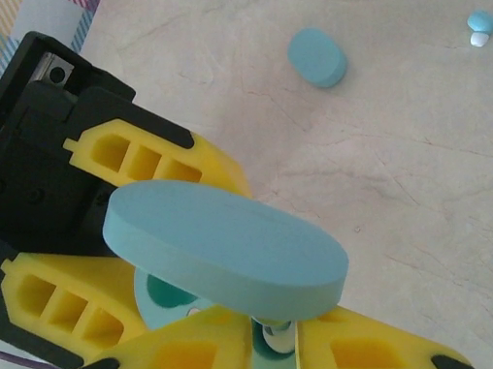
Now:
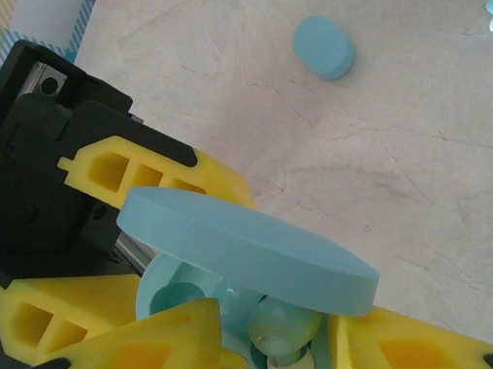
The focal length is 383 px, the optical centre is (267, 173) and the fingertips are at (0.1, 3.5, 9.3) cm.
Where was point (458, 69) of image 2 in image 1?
[442, 79]
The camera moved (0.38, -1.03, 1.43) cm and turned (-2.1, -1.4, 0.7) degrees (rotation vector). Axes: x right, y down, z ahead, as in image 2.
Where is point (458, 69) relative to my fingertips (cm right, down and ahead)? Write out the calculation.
Match in image 1: (442, 79)
Lens distortion: small
Corrected for the turn = (442, 79) rotated by (2.1, 1.4, -0.7) degrees = (454, 61)
Disparity in y = 61 − 69 = -8 px, too small to triangulate
Depth by eye ≈ 28.8 cm
Right of the camera ≈ 14.6 cm
Down from the camera ≈ -8.0 cm
From the fingertips = (right, down, depth) − fingertips = (14.6, -8.0, 28.8) − (0.1, 3.5, 9.3) = (14.5, -11.5, 19.5) cm
Between the fingers? no
